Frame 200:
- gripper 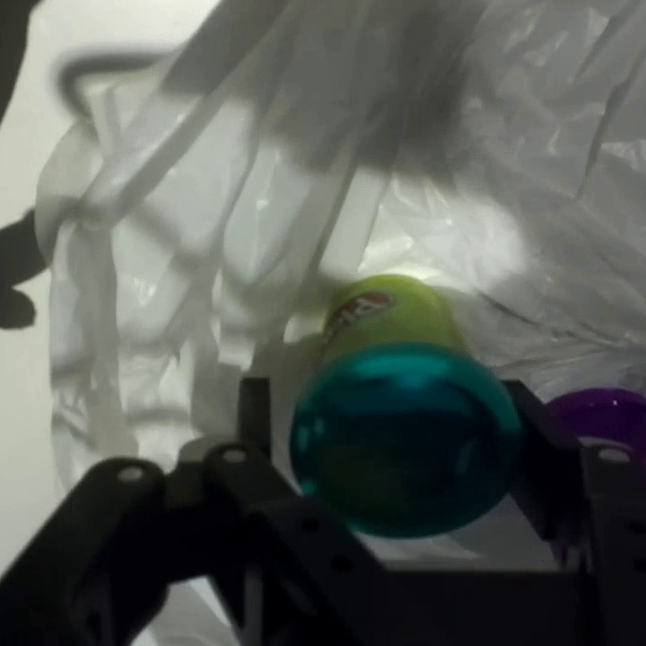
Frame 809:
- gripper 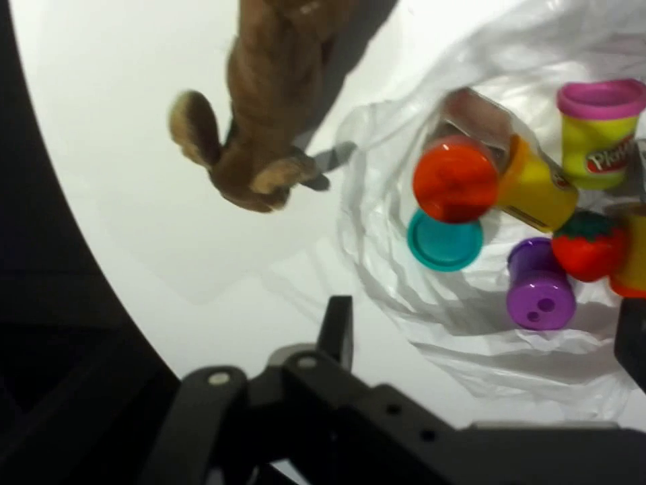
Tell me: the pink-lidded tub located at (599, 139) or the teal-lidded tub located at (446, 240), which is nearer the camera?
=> The pink-lidded tub
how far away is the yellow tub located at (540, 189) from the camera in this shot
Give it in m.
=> 0.313 m
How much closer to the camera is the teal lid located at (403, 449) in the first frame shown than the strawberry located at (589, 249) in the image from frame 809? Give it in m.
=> 0.175 m
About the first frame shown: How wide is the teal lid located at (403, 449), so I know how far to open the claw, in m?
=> 0.048 m
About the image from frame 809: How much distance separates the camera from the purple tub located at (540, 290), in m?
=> 0.330 m
